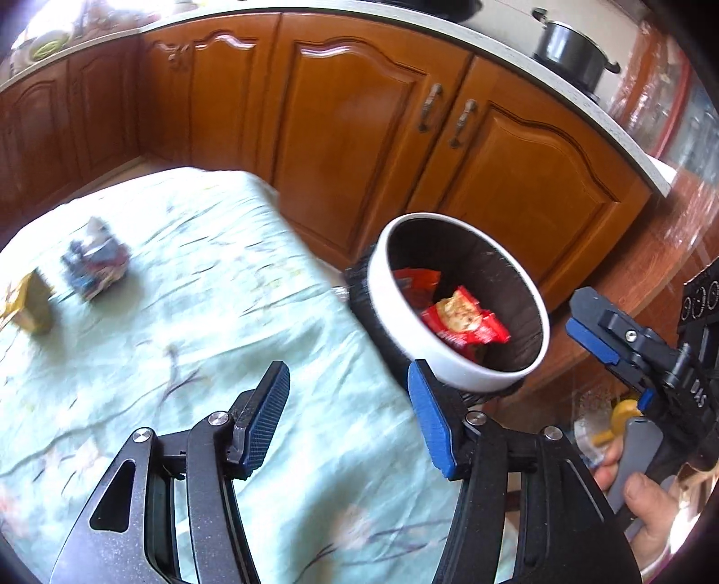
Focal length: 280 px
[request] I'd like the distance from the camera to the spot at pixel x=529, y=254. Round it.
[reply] 20 in
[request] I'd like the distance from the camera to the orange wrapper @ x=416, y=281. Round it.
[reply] 11 in
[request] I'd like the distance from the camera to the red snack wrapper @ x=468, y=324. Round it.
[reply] 10 in
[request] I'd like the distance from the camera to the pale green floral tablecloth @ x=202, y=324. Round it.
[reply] 7 in
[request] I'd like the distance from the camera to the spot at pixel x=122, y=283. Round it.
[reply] 7 in
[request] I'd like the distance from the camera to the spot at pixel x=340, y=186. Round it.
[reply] 25 in
